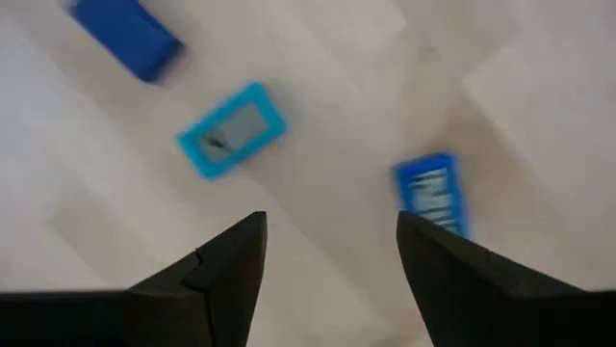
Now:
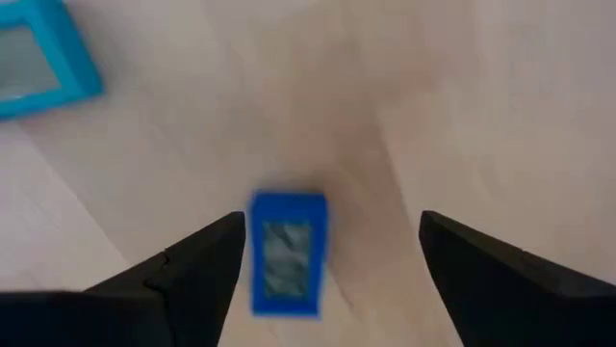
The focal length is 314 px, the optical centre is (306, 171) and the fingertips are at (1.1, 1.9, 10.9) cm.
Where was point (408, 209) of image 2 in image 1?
[516, 145]
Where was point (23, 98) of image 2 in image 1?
[245, 145]
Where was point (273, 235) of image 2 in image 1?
[416, 188]
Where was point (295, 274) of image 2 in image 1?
[441, 214]
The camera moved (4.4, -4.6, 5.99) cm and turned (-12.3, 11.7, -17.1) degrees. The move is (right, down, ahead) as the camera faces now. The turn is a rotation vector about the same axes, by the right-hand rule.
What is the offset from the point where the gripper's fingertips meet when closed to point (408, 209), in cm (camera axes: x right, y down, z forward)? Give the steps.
In image 1: (516, 145)
Lens distortion: small
Without the rotation = (516, 145) rotated by (12.3, -11.7, 17.1) degrees = (445, 132)
Shift in y = 132 − 209 = -77 px
Pixels from centre = 132 − 171 = -39 px
Depth = (focal length × move down − pixels from centre × move ahead) / shift = (314 × (-4.6) − (-39) × 5.99) / (-77) = (-1444.4 − (-233.61)) / (-77) = -1210.79 / (-77) = 15.7 cm
Right of the camera = (x − centre x) × depth / focal length = (408 − 306) × 15.7 / 314 = 5.1 cm
Down from the camera = (y − centre y) × depth / focal length = (209 − 171) × 15.7 / 314 = 1.9 cm
From the fingertips = (right, down, depth) − fingertips = (5.1, 1.9, 15.7) − (1.1, 1.9, 10.9) = (4.0, 0.0, 4.8) cm
Between the fingers? no
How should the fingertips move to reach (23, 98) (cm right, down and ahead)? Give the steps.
In image 1: (245, 145)
Lens distortion: small
Without the rotation = (245, 145) rotated by (12.3, -11.7, 17.1) degrees = (193, 42)
Shift in x = 193 − 23 = 170 px
Pixels from centre = 193 − 306 = -113 px
Depth = (focal length × move right − pixels from centre × move ahead) / shift = (314 × 4.4 − (-113) × 5.99) / 170 = (1381.6 − (-676.87)) / 170 = 2058.47 / 170 = 12.1 cm
Right of the camera = (x − centre x) × depth / focal length = (23 − 306) × 12.1 / 314 = -10.9 cm
Down from the camera = (y − centre y) × depth / focal length = (98 − 171) × 12.1 / 314 = -2.8 cm
From the fingertips = (right, down, depth) − fingertips = (-10.9, -2.8, 12.1) − (1.1, 1.9, 10.9) = (-12.0, -4.7, 1.2) cm
Between the fingers? no
